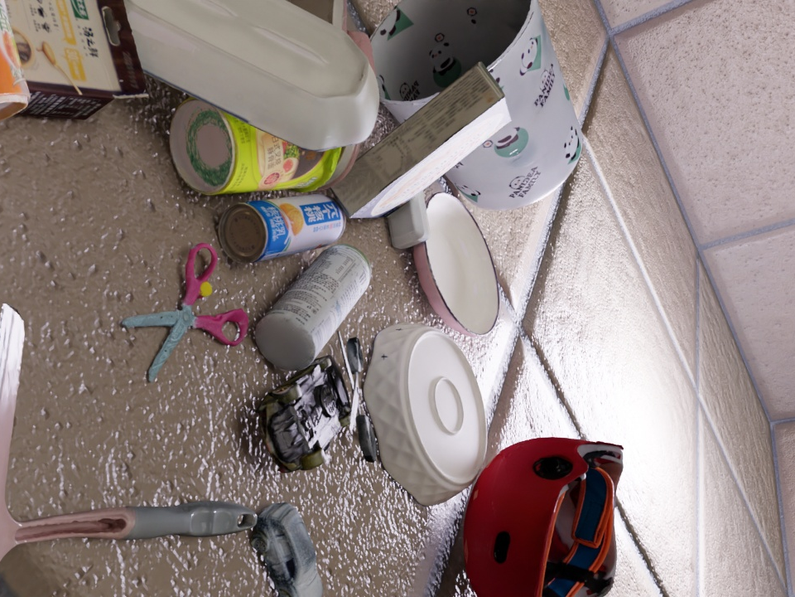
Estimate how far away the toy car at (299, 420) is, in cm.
66.4
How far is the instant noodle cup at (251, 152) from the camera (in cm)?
65.8
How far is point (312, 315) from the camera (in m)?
0.675
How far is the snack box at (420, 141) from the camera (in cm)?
78.4
